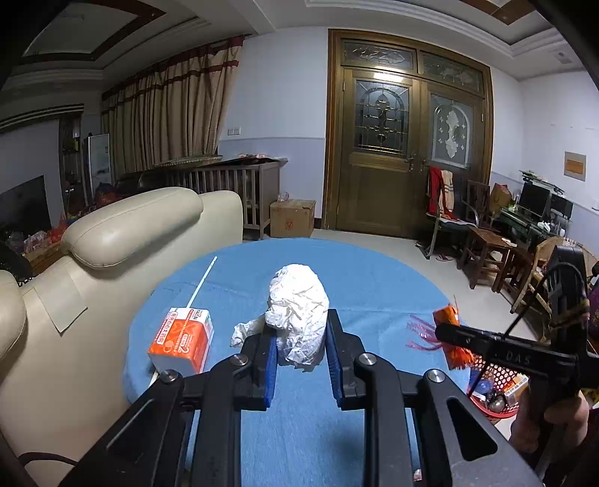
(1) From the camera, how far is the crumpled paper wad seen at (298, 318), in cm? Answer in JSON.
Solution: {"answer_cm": 10.1}
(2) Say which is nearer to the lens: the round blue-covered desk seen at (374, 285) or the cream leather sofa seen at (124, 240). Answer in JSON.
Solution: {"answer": "cream leather sofa"}
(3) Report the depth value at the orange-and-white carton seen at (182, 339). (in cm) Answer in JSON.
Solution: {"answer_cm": 34.2}
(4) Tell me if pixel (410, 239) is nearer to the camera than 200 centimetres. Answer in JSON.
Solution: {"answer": false}
